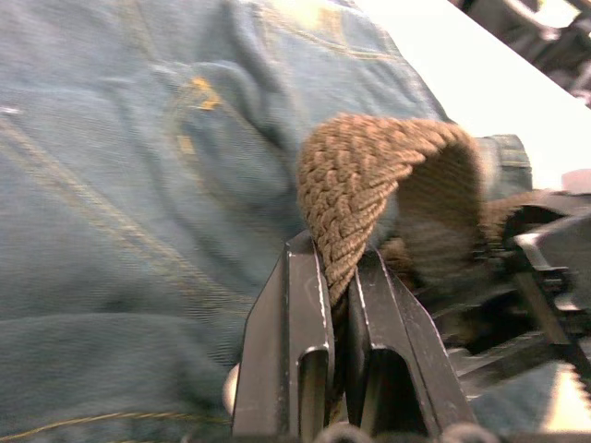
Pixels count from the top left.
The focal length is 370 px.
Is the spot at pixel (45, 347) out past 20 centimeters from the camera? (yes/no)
No
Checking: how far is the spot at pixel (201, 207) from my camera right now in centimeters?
Around 16.8 centimeters
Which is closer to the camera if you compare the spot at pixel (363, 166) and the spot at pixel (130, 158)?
The spot at pixel (363, 166)
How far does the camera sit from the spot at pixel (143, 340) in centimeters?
Around 12.3 centimeters
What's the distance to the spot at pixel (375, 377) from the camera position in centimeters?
Around 6.1 centimeters
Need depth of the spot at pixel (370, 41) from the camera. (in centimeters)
Around 32.9 centimeters
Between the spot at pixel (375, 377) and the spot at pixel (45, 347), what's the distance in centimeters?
Around 10.5 centimeters
